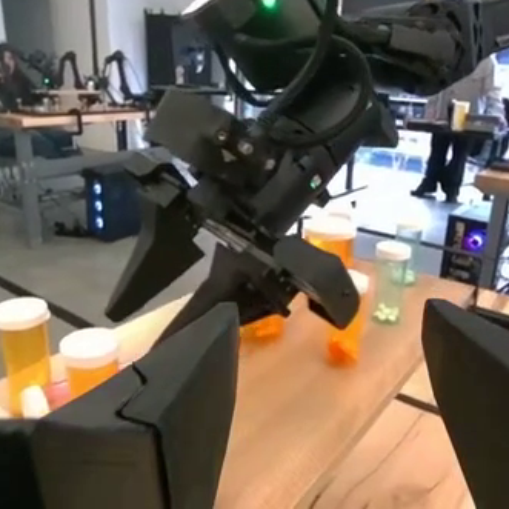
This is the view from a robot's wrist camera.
Prompt: Determine the left-right offset of the white round cap located at column 394, row 249 from the fingertips. Tell me briefly.
Response: 2.9 in right, roughly.

